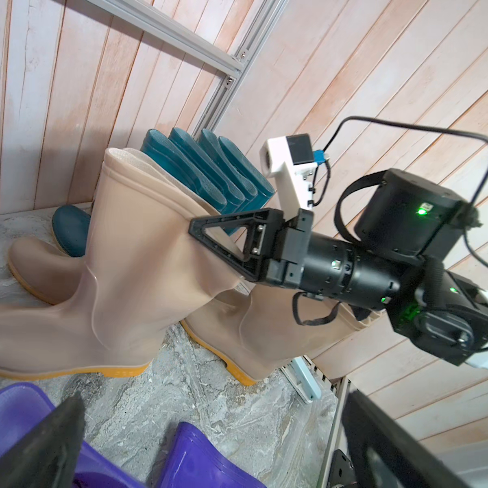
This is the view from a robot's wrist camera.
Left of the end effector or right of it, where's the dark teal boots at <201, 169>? left
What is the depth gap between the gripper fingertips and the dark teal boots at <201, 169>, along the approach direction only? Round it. around 38 centimeters
